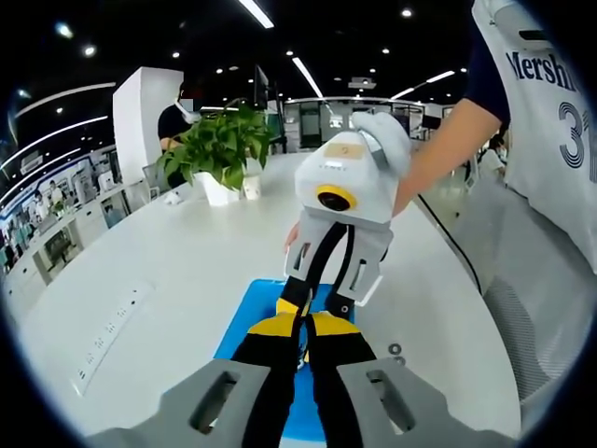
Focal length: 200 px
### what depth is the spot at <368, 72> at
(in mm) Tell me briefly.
The depth is 3460mm.

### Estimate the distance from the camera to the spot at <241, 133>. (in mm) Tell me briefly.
Depth: 504mm.

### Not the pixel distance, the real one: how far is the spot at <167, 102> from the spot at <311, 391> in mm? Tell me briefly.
Somewhere around 3565mm.

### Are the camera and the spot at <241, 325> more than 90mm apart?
yes

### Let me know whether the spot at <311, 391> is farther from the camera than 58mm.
yes

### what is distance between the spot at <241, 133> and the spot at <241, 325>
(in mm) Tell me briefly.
Approximately 503mm.

